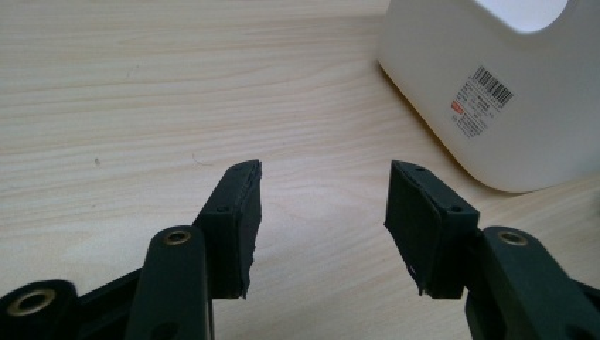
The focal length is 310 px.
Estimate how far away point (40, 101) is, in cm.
18.8
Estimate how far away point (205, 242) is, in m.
0.07
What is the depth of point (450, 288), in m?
0.08
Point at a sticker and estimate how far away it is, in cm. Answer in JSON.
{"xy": [484, 95], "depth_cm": 16.3}
